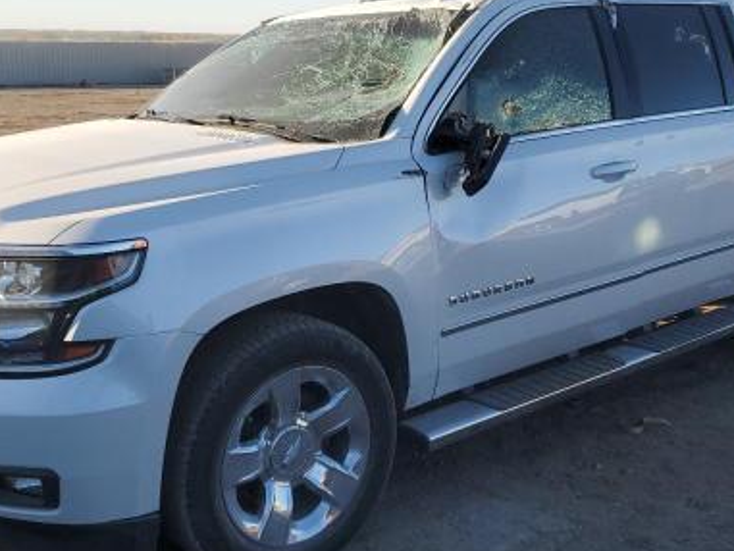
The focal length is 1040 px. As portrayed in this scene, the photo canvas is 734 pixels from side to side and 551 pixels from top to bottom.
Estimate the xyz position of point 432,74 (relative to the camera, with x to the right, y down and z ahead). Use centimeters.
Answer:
(24, -74, 383)

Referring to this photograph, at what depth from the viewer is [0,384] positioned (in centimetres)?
285

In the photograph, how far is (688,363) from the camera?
584 cm

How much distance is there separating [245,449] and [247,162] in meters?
0.92

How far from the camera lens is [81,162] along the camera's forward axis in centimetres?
350

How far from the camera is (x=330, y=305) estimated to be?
142 inches

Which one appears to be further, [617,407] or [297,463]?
[617,407]

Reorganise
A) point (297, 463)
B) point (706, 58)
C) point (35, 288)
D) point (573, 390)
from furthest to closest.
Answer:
point (706, 58)
point (573, 390)
point (297, 463)
point (35, 288)

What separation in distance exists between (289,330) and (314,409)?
36cm

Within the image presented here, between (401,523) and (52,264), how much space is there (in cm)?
173

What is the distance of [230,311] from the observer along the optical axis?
3072 millimetres

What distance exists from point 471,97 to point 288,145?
2.52 feet

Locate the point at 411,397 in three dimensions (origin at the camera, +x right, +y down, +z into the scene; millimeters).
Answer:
(161, 445, 3782)

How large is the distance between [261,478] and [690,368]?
3.17m

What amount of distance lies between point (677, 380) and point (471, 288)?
2240 millimetres

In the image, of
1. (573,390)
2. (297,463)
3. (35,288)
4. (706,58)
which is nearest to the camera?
(35,288)

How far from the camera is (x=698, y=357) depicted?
5931 mm

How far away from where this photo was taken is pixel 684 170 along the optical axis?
463 cm

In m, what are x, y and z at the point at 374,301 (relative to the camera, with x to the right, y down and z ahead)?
(0.03, 0.09, 3.58)

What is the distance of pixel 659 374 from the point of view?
222 inches

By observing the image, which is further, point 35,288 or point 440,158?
point 440,158

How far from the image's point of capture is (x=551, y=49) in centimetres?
425
